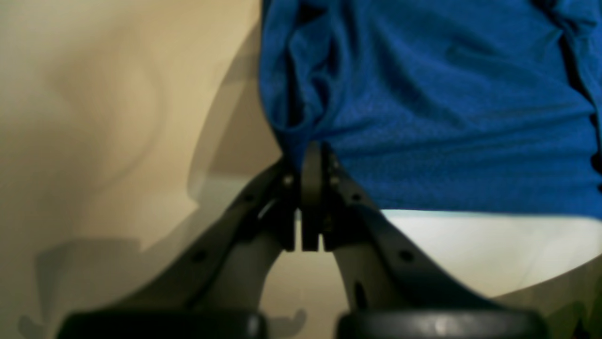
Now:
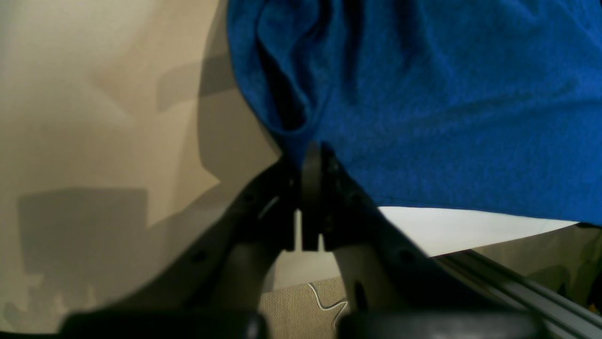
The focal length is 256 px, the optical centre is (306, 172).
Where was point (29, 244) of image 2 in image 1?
hidden
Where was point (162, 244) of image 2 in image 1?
hidden
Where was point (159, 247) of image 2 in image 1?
hidden
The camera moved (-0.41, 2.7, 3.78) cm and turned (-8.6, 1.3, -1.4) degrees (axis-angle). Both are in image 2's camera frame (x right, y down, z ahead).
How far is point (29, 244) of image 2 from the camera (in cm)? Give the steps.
In image 1: hidden, so can't triangulate
Depth ≈ 10.9 cm
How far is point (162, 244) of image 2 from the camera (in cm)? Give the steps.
In image 1: hidden, so can't triangulate
Depth ≈ 12.4 cm
